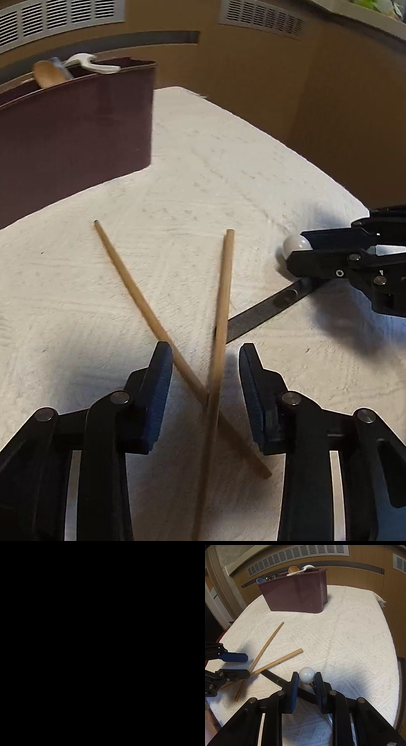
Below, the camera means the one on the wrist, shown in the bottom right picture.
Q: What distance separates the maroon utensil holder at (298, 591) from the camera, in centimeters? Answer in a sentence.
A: The camera is separated from the maroon utensil holder at (298, 591) by 19.3 centimeters.
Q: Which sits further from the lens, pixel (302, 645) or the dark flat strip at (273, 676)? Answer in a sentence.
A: Looking at the dark flat strip at (273, 676) and pixel (302, 645), the one further back is pixel (302, 645).
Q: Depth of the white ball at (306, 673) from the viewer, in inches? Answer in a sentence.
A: The white ball at (306, 673) has a depth from the camera of 4.5 inches.
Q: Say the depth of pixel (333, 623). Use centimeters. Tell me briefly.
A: The distance between the lens and pixel (333, 623) is 19.3 centimeters.
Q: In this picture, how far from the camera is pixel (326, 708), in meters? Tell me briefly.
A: The range from the camera to pixel (326, 708) is 0.065 meters.
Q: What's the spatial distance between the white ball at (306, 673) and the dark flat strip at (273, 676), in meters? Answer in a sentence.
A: In the real scene, the white ball at (306, 673) and the dark flat strip at (273, 676) are separated by 0.060 meters, point to point.
